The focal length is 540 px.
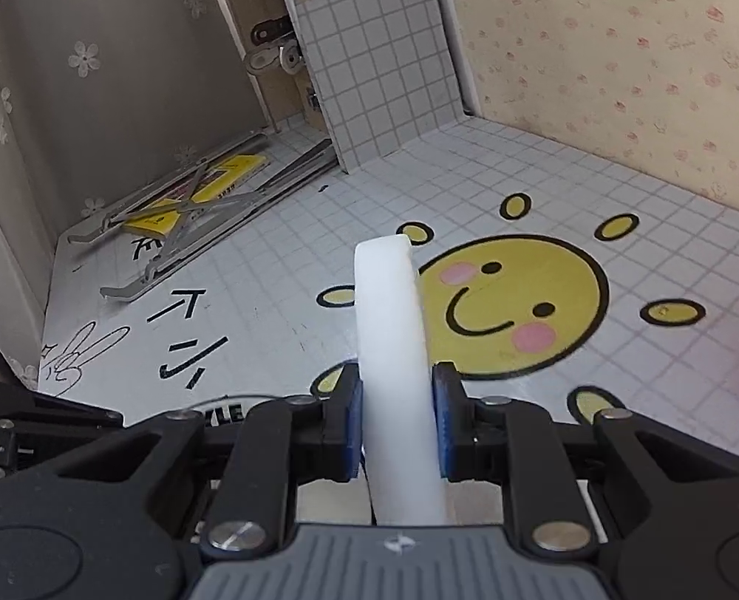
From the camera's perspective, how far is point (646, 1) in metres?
0.262

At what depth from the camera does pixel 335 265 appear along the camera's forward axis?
370mm

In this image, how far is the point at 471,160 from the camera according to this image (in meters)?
0.432

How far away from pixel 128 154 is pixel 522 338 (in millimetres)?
512

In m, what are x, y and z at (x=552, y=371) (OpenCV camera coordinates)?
(0.085, 0.034, 0.247)

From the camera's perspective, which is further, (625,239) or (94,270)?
(94,270)

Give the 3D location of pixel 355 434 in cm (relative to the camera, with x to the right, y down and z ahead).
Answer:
(-0.3, 2.6, 10.3)

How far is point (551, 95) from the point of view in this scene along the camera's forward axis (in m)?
0.394

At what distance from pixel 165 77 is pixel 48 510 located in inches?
23.58

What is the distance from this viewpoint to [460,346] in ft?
0.917

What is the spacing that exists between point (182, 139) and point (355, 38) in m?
0.280

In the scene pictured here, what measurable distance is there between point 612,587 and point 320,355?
26.0cm

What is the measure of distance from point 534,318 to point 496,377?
0.043 m

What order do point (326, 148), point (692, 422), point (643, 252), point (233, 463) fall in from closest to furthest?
1. point (233, 463)
2. point (692, 422)
3. point (643, 252)
4. point (326, 148)

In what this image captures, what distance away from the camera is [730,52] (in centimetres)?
23.2

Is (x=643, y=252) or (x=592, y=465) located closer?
(x=592, y=465)

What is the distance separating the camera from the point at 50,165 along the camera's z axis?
553 mm

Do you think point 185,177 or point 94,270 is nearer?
point 94,270

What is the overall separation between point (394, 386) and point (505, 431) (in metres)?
0.044

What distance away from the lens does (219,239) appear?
451 mm

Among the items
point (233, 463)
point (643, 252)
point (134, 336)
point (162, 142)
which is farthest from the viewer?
point (162, 142)

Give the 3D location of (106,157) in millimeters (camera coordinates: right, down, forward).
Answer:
(-308, -157, 575)

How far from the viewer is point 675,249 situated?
28.0cm
